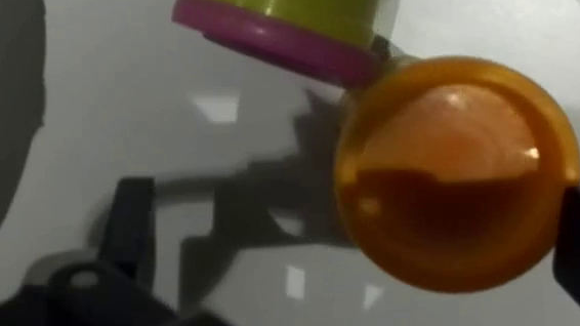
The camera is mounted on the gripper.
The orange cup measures 4.8 cm across.
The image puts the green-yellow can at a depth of 15.9 cm.
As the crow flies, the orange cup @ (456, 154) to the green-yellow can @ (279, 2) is 5.0 cm.
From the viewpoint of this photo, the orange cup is 16.2 cm away.
